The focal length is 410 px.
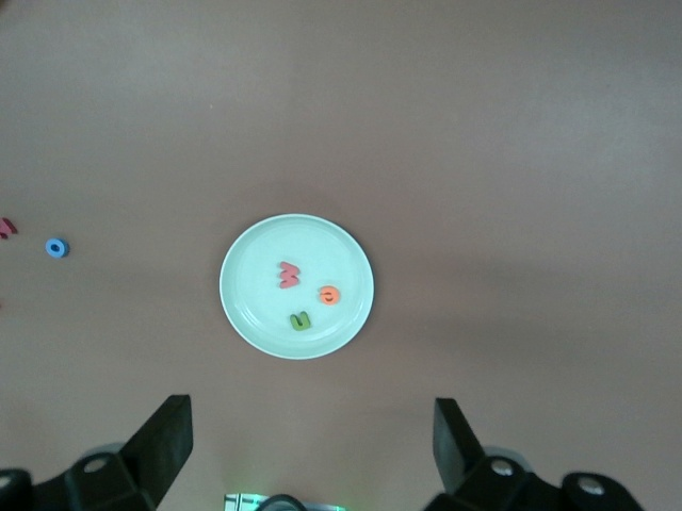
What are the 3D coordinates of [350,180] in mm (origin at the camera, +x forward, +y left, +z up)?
(521, -8, 97)

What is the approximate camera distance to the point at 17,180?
0.521 metres

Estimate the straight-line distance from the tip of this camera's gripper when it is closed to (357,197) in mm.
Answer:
388

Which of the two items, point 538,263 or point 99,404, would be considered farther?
point 99,404

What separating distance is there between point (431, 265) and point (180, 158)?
0.349 m

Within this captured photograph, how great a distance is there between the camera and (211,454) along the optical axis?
62.8cm

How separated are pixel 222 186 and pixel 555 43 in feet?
1.433

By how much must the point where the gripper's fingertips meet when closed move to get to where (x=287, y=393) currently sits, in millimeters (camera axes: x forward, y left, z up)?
(436, 71, -139)

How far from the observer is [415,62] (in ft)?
1.591

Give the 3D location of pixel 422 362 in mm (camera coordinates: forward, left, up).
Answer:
(586, -112, -150)

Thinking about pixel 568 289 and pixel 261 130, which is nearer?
pixel 261 130

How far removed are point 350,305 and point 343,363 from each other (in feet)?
0.307

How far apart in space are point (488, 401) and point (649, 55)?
1.605 feet

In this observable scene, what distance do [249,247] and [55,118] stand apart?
0.283 meters

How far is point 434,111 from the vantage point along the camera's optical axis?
499 mm

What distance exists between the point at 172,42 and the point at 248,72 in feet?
0.311

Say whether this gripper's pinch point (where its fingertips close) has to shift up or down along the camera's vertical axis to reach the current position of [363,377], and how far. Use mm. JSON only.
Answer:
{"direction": "down", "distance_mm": 113}

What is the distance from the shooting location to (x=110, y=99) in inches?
19.52

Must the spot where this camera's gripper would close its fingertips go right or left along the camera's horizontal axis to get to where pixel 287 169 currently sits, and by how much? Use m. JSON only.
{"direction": "left", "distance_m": 0.060}

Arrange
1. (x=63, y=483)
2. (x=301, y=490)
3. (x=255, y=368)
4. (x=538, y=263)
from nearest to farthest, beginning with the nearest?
(x=63, y=483) < (x=538, y=263) < (x=255, y=368) < (x=301, y=490)

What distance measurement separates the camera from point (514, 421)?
610 mm

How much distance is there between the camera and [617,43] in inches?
18.88

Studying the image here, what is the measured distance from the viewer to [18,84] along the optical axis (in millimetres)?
492

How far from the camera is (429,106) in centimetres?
49.8

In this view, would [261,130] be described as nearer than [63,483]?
No

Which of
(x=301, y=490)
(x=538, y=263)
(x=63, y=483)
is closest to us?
(x=63, y=483)

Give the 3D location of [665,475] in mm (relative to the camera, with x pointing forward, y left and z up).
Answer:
(634, -497, -338)
